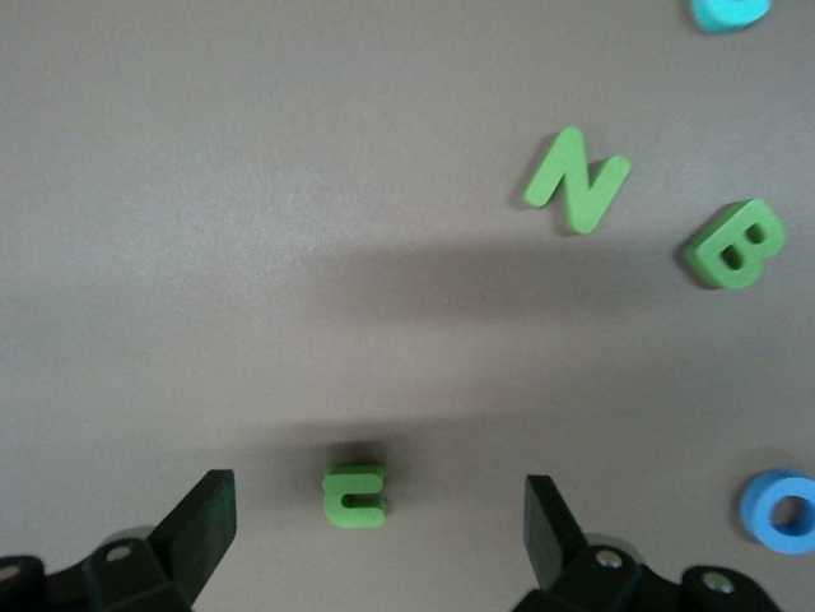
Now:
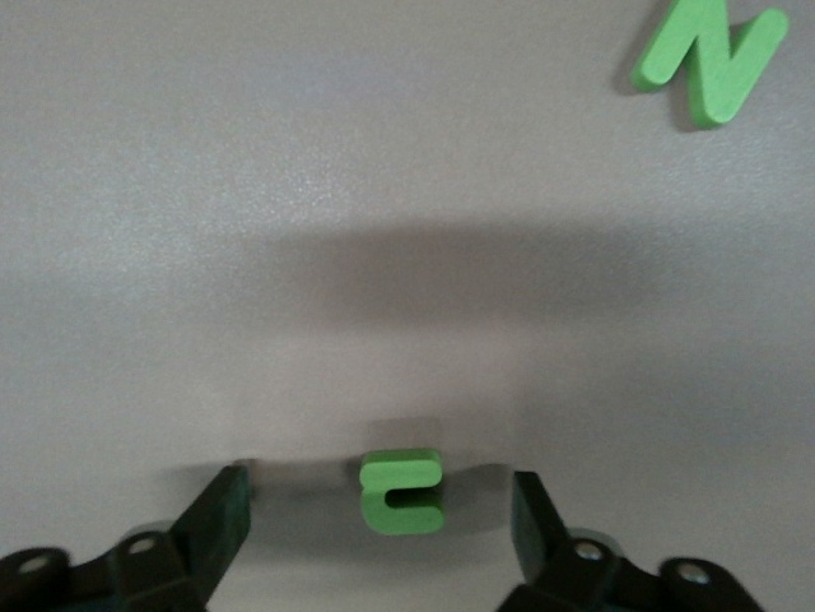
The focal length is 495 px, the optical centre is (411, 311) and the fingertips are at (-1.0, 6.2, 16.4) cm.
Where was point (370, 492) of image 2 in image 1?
[330, 495]
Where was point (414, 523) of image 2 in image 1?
[362, 519]
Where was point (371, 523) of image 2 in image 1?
[330, 517]
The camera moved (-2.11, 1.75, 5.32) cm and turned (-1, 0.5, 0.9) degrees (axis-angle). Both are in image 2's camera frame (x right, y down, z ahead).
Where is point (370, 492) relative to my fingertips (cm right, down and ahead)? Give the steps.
Match in image 1: (330, 495)
Lens distortion: small
Corrected for the turn = (330, 495) rotated by (1, -0.5, -0.9) degrees = (329, 487)
Shift in x = 329 − 370 = -41 px
Pixels from centre = 329 − 411 = -82 px
Depth = (focal length × move right − pixels from centre × move ahead) ÷ shift = (495 × (-2.11) − (-82) × 5.32) ÷ (-41) = (-1044.45 − (-436.24)) ÷ (-41) = -608.21 ÷ (-41) = 14.8 cm
Right of the camera = (x − centre x) × depth ÷ focal length = (370 − 411) × 14.8 ÷ 495 = -1.2 cm
Down from the camera = (y − centre y) × depth ÷ focal length = (492 − 311) × 14.8 ÷ 495 = 5.4 cm
From the fingertips = (right, down, depth) − fingertips = (-1.2, 5.4, 14.8) − (-1.0, 6.2, 16.4) = (-0.2, -0.8, -1.6) cm
Between the fingers? yes
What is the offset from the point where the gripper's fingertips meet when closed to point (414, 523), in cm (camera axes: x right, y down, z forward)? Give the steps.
Match in image 1: (362, 519)
Lens distortion: small
Corrected for the turn = (362, 519) rotated by (1, -0.5, -0.9) degrees = (361, 510)
Shift in x = 361 − 414 = -53 px
Pixels from centre = 361 − 411 = -50 px
Depth = (focal length × move right − pixels from centre × move ahead) ÷ shift = (495 × (-2.11) − (-50) × 5.32) ÷ (-53) = (-1044.45 − (-266)) ÷ (-53) = -778.45 ÷ (-53) = 14.7 cm
Right of the camera = (x − centre x) × depth ÷ focal length = (414 − 411) × 14.7 ÷ 495 = 0.1 cm
Down from the camera = (y − centre y) × depth ÷ focal length = (523 − 311) × 14.7 ÷ 495 = 6.3 cm
From the fingertips = (right, down, depth) − fingertips = (0.1, 6.3, 14.7) − (-1.0, 6.2, 16.4) = (1.1, 0.1, -1.7) cm
Between the fingers? yes
